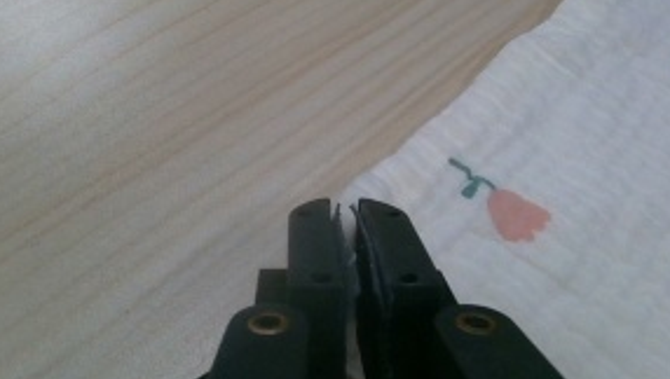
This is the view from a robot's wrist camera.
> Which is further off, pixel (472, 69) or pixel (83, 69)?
pixel (472, 69)
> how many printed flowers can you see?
There is one printed flower in view.
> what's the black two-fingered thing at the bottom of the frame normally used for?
It's a gripper, used for grasping and holding objects.
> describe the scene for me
A black gripper points at a light wood-grain surface from the bottom of the frame. A white, slightly crinkled cloth covers the right side, with a pinkish-red flower and green stem printed on it. The rest of the surface, on the left, looks clear.
